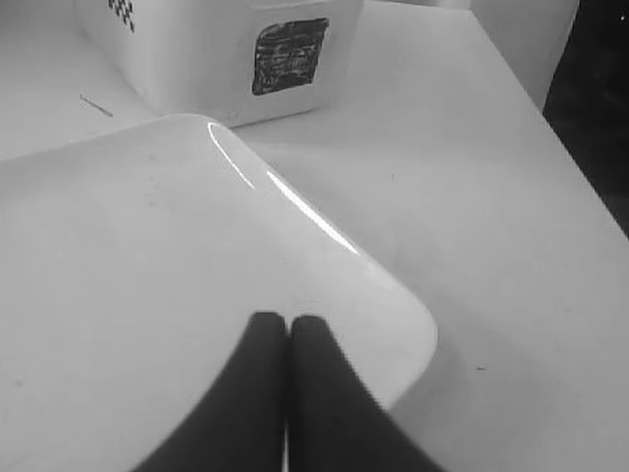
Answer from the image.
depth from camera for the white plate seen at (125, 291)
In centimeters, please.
34.9 cm
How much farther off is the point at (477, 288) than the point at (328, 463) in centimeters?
32.2 cm
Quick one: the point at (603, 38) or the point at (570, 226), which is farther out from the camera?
the point at (603, 38)
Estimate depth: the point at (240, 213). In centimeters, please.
40.8 cm
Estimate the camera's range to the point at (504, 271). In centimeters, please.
41.0 cm
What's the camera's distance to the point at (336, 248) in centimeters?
38.8 cm
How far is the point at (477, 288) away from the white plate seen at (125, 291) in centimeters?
19.5 cm
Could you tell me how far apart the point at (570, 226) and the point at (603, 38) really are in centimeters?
71.1 cm
